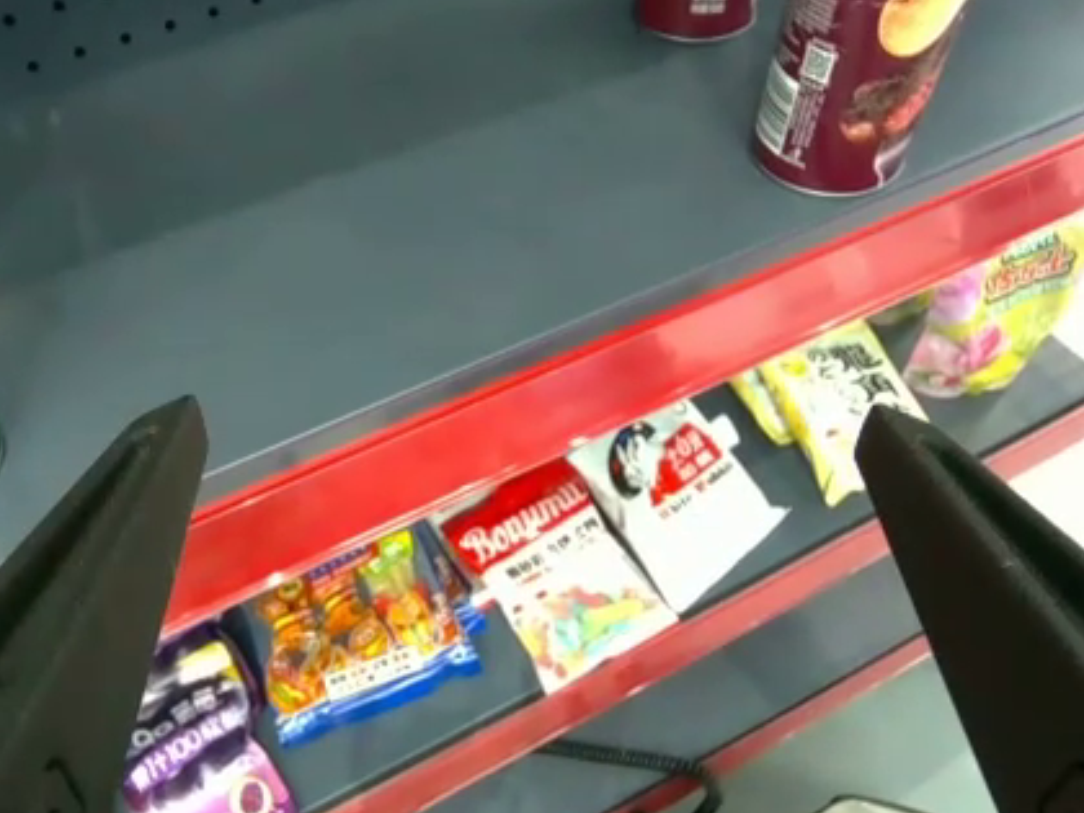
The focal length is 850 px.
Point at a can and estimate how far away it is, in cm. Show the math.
Pixel: (863, 55)
Edges: (775, 58), (926, 102)
Apparent size = √((926 − 775)² + (102 − 58)²) = 157 px
Real size ≈ 6.2 cm
Distance from the camera = focal length × real size ÷ apparent size = 850 × 6.2 ÷ 157 = 33.6 cm
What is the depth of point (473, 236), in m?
0.36
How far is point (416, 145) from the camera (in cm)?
40.5
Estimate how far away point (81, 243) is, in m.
0.38
